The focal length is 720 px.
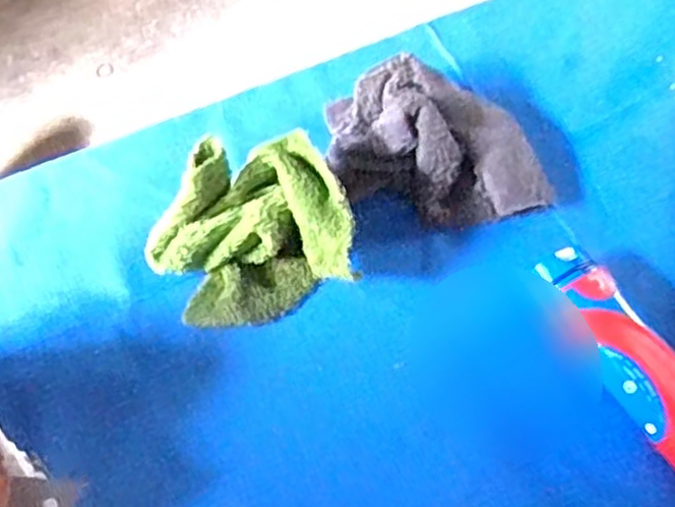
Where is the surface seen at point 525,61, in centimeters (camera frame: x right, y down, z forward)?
(11.0, -11.3, 42.6)

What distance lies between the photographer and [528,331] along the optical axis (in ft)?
1.066

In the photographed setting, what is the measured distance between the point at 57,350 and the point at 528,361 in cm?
20.6

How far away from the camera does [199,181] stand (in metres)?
0.305

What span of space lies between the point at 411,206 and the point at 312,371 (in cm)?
9.8

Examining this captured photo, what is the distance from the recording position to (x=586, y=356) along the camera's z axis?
30.9 centimetres

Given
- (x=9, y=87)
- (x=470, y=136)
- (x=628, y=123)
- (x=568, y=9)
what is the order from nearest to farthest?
1. (x=470, y=136)
2. (x=628, y=123)
3. (x=568, y=9)
4. (x=9, y=87)

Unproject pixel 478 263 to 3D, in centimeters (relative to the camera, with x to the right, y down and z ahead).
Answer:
(6.8, 0.5, 34.8)

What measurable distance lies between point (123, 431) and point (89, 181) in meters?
0.131

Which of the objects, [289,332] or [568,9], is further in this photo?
[568,9]

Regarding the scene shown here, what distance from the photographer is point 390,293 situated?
1.119ft

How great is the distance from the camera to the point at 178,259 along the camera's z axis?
12.56 inches

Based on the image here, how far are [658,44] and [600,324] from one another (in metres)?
0.216

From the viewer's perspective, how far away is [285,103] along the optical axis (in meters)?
0.393

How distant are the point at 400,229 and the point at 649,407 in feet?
0.445

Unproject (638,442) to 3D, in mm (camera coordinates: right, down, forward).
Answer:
(124, 78, 298)

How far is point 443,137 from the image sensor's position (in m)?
0.353

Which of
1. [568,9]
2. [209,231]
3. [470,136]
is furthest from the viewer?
[568,9]

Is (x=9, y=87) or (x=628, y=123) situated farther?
(x=9, y=87)

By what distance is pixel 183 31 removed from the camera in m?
1.295

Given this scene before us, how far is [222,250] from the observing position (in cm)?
32.2

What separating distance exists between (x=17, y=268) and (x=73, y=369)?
57 millimetres
